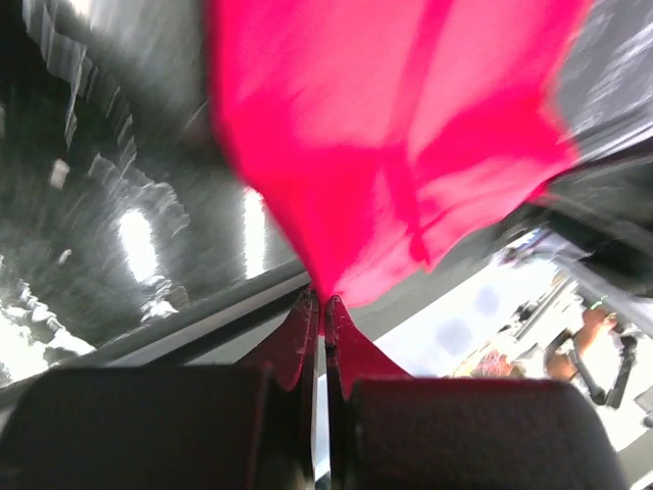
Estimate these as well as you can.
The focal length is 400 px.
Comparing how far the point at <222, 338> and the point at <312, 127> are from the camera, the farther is the point at <222, 338>.
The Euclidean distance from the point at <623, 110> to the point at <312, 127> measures 46 centimetres.
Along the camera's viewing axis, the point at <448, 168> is 22 centimetres out.
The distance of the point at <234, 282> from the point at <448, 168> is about 13 centimetres.
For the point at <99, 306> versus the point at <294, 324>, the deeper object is the point at <99, 306>.
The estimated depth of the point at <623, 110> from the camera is 45 centimetres.
